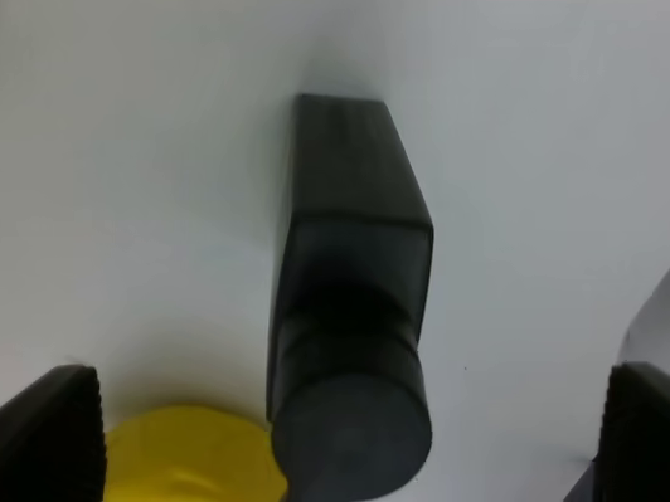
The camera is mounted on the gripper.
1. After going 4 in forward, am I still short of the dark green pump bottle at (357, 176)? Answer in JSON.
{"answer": false}
